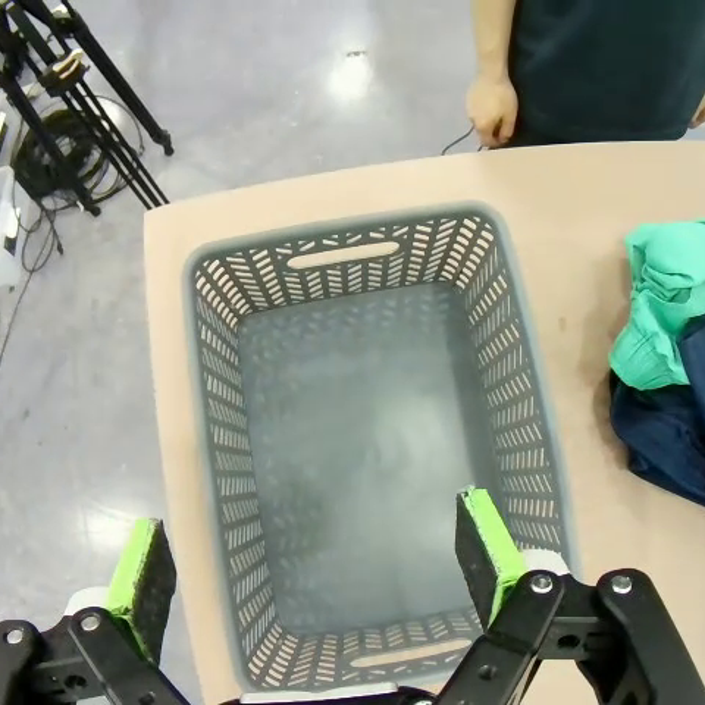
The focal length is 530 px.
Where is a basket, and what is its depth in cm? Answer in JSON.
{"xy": [370, 381], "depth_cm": 44.5}
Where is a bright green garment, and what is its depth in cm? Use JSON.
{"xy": [680, 260], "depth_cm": 34.7}
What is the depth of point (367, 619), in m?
0.402
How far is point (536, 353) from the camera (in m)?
0.321
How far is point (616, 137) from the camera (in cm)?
65.3
